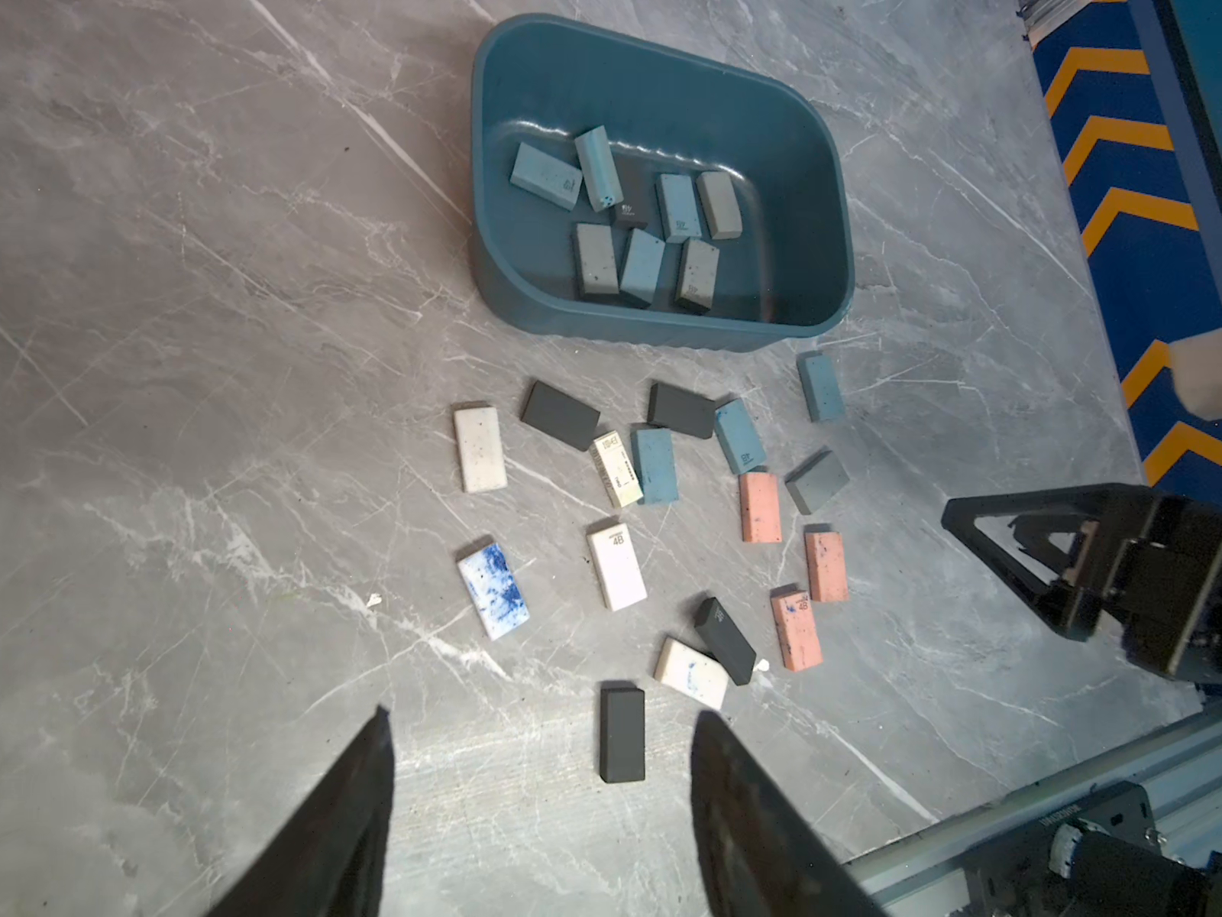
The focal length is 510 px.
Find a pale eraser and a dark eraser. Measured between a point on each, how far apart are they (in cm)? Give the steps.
Pale eraser: pixel (688, 670), depth ≈ 30.9 cm
Dark eraser: pixel (560, 415), depth ≈ 31.0 cm
Difference in the image plane ≈ 16.3 cm
Depth difference = 31.0 - 30.9 = 0.1 cm
Distance = sqrt(difference in the image plane^2 + depth difference^2) = sqrt(16.3^2 + 0.1^2) = 16.3 cm
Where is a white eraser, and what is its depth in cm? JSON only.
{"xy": [612, 549], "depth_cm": 30.6}
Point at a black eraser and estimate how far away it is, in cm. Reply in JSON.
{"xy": [719, 632], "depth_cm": 31.3}
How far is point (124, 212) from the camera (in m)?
0.264
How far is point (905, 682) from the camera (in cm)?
37.0
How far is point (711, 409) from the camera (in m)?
0.344
